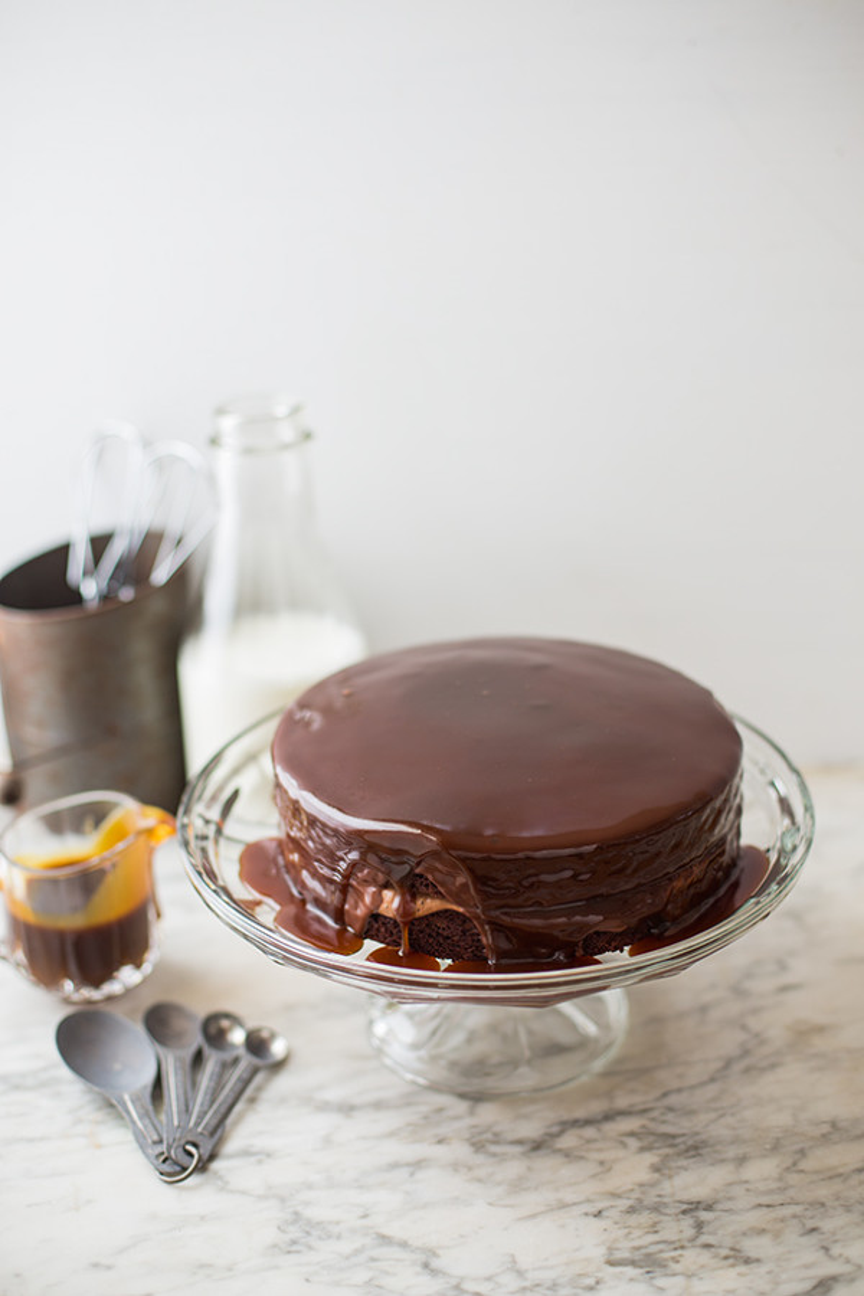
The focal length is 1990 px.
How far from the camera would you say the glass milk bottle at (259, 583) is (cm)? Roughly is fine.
113
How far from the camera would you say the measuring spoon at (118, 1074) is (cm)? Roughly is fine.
95
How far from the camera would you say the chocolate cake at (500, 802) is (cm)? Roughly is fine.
87
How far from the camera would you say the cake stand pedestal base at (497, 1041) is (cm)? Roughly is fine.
97
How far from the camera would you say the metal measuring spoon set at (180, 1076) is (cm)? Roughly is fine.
94
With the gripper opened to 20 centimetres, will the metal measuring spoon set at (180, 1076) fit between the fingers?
yes
